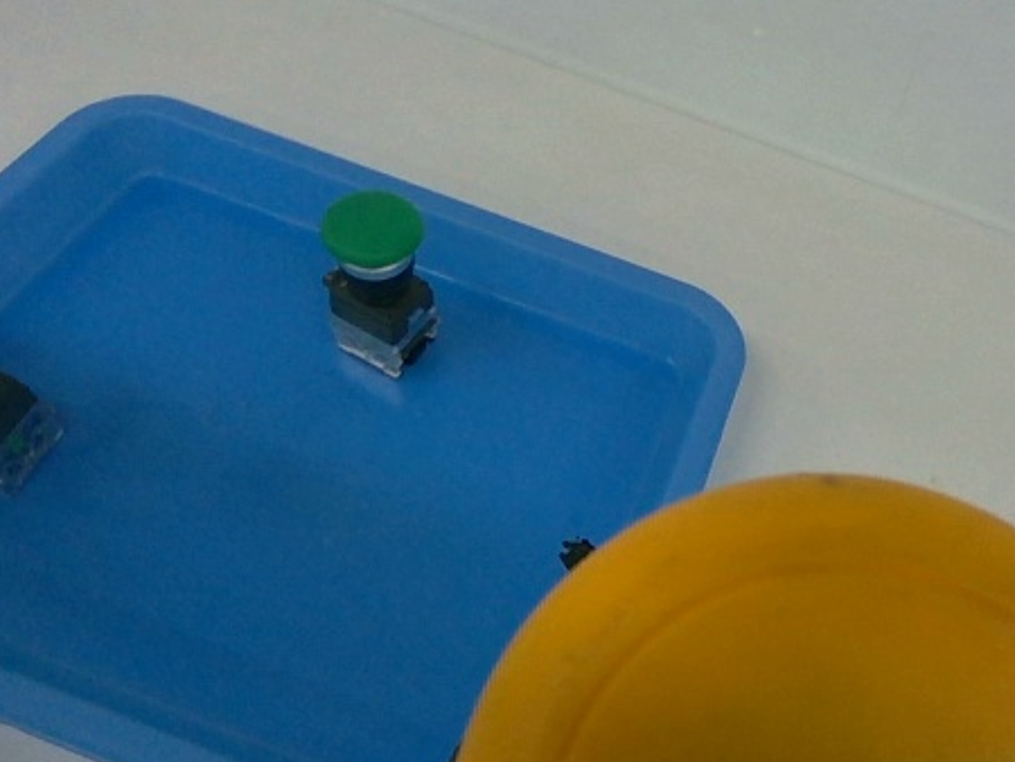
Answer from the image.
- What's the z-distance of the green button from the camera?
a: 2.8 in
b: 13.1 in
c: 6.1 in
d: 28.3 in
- b
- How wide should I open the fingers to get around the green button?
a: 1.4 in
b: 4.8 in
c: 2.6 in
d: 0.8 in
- a
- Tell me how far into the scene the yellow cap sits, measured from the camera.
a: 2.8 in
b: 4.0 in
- a
